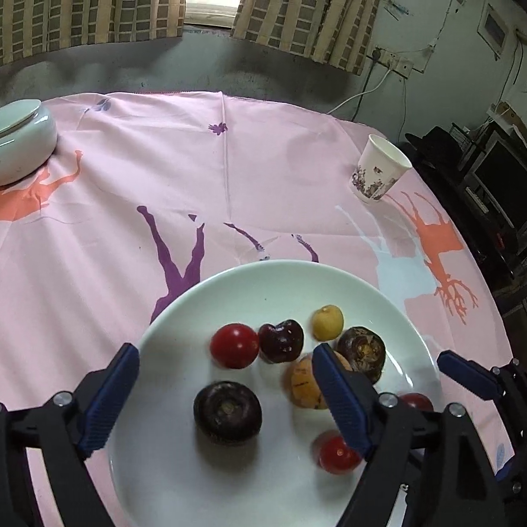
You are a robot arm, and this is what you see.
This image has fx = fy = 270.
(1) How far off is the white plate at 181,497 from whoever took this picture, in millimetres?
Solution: 120
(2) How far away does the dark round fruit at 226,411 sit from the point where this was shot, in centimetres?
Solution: 14.1
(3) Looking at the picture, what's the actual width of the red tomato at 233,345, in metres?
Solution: 0.032
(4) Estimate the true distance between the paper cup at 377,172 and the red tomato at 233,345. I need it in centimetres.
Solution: 29.2
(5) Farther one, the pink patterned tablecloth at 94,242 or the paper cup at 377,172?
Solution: paper cup
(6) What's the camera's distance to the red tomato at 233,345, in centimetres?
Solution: 16.1
